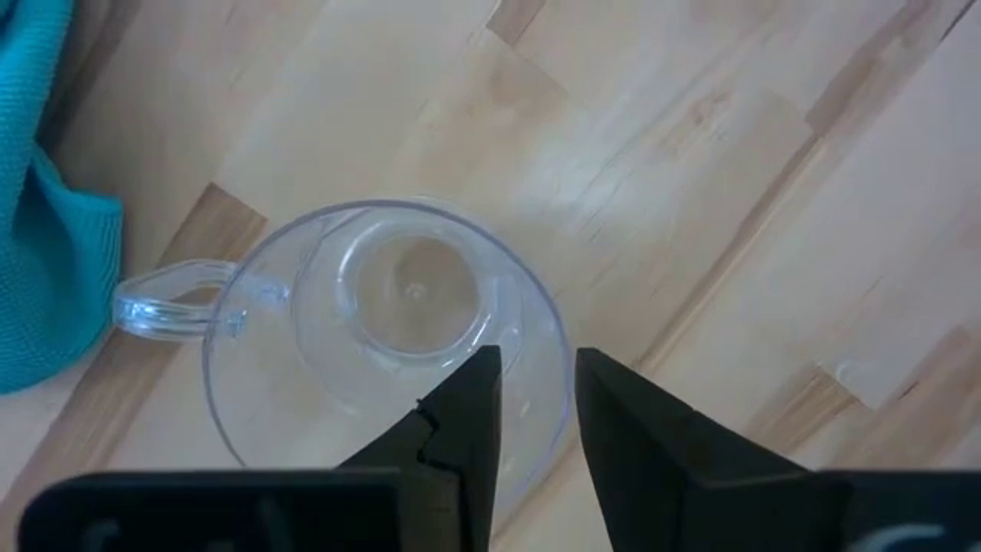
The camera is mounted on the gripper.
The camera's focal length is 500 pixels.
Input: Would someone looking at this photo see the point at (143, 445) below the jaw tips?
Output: yes
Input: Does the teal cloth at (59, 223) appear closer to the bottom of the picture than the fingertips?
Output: no
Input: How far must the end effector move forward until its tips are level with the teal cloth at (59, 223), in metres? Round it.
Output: 0.05
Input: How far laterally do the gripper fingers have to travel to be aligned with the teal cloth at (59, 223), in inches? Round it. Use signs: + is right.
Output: -6
